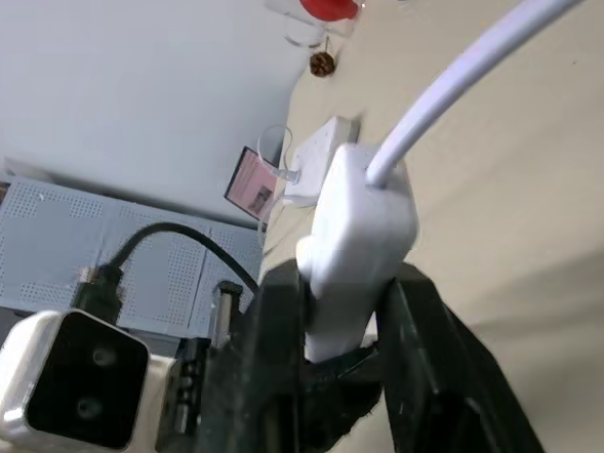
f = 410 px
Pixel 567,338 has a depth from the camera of 5.7 inches.
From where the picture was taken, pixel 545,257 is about 6.4 inches away.
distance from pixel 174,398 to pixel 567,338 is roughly 5.8 inches
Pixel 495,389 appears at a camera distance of 2.4 inches.
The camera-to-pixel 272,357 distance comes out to 2.5 inches.
